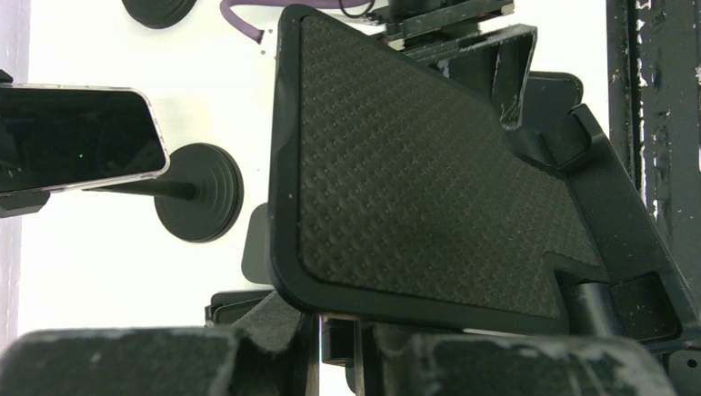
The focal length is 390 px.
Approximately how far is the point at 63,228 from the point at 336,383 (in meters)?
0.546

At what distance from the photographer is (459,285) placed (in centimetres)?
7.2

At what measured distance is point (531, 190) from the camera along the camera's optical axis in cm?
10.3

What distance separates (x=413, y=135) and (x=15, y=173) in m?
0.273

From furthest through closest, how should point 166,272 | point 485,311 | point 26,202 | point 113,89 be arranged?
point 166,272
point 113,89
point 26,202
point 485,311

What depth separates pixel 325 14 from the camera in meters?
0.088

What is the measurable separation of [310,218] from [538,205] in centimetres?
6.8

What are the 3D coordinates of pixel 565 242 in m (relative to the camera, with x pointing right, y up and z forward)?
(0.055, -0.012, 0.101)

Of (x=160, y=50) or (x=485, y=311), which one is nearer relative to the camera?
(x=485, y=311)

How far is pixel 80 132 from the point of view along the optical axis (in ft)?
0.910

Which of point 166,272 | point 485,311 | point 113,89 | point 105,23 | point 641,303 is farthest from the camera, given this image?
point 105,23

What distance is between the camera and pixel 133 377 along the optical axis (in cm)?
3.1

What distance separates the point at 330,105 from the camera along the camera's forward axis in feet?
0.245

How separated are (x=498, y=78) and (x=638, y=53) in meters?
0.156

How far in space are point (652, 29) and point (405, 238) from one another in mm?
380

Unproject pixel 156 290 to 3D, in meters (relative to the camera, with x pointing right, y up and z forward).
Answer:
(-0.228, -0.109, 0.455)

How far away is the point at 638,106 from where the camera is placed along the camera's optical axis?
328 mm

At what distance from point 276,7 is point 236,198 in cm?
21.3

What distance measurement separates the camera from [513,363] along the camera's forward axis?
0.105ft

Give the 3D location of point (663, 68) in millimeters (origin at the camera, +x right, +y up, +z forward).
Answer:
(254, 105, 323)

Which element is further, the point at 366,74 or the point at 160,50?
the point at 160,50

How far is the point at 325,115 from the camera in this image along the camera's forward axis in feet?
0.239

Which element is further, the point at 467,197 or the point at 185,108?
the point at 185,108
